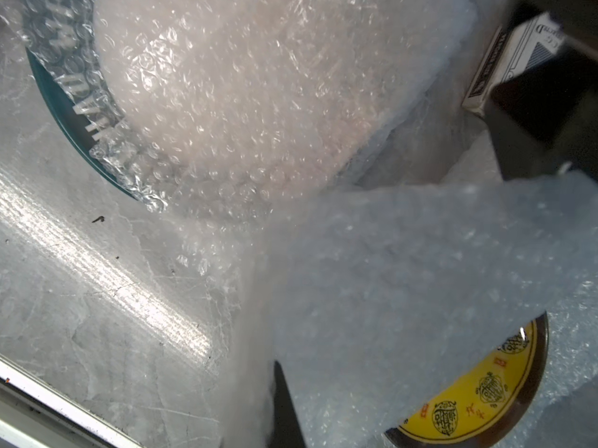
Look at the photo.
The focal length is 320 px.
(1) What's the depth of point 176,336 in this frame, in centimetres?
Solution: Around 21 centimetres.
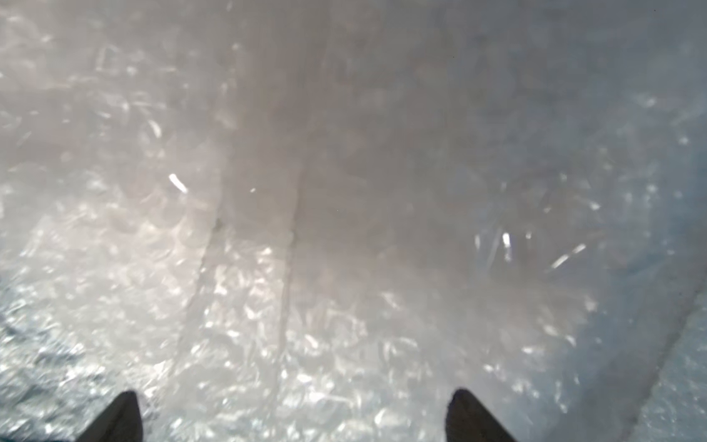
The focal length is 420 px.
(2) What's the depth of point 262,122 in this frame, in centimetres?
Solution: Around 12 centimetres.
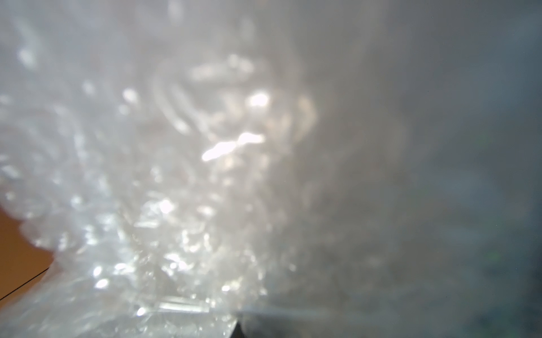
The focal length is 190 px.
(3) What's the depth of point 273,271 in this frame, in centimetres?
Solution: Around 9 centimetres.
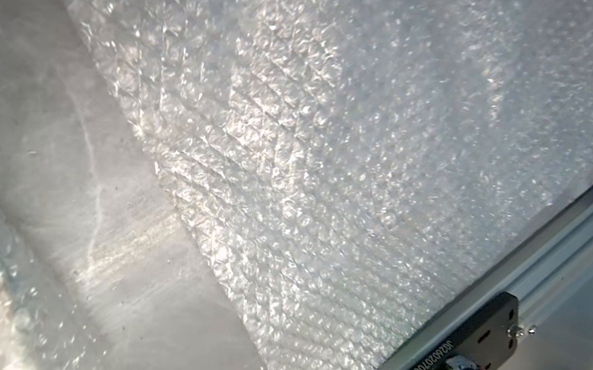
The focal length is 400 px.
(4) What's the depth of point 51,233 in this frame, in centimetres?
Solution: Around 14 centimetres.
